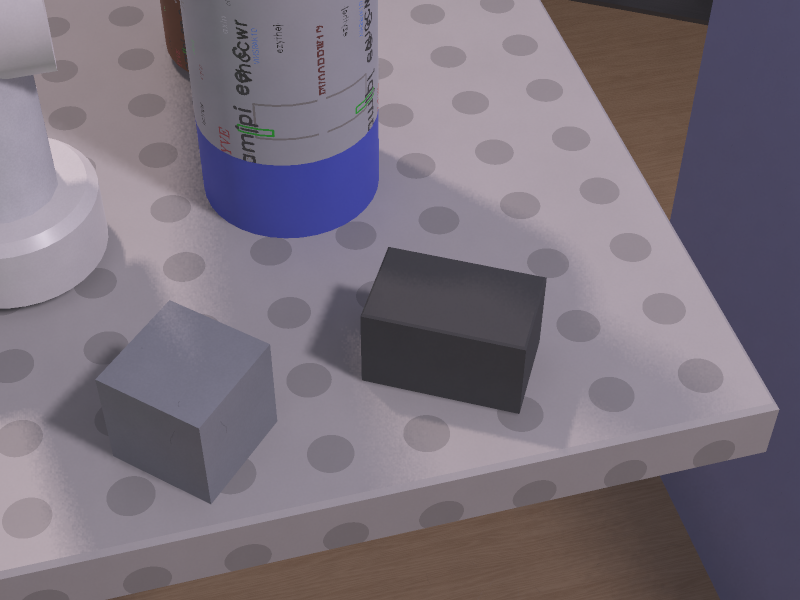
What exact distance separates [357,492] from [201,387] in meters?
0.068

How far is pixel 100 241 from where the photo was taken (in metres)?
0.567

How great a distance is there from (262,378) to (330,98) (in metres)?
0.117

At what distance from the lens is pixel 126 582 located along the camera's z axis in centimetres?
49.4

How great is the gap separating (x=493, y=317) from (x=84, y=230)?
6.57 inches

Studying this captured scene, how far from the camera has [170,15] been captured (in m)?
0.638

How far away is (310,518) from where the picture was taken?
49.6cm

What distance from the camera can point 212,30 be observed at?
51.9cm

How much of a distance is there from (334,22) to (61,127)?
0.177 metres

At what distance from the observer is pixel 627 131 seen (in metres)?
2.074

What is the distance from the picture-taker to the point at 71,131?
63.3 centimetres

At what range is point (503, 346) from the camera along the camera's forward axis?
1.629 feet

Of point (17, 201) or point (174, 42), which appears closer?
point (17, 201)

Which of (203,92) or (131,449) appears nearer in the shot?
(131,449)

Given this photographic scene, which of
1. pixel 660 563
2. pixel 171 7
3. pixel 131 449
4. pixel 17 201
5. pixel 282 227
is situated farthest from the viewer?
pixel 660 563

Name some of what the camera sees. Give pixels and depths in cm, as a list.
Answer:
- cube (189, 400): 47.0 cm

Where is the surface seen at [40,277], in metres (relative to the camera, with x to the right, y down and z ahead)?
(-0.139, -0.009, 0.546)

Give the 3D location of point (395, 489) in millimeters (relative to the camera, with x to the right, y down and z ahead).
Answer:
(-2, 67, 499)
